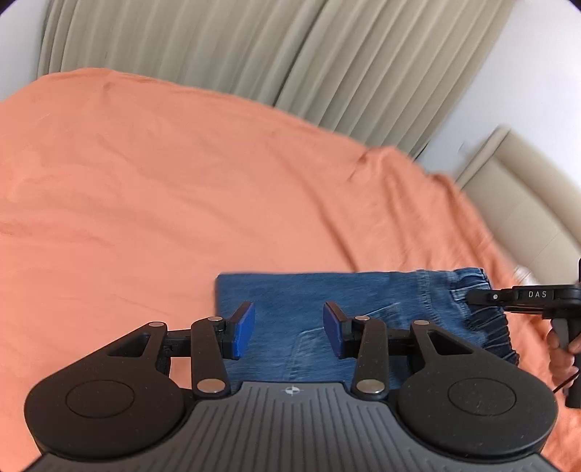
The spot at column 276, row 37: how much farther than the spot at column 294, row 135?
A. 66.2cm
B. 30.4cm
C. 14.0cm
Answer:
B. 30.4cm
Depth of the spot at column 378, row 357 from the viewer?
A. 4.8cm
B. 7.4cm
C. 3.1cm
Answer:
B. 7.4cm
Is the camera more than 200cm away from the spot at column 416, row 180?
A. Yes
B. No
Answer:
B. No
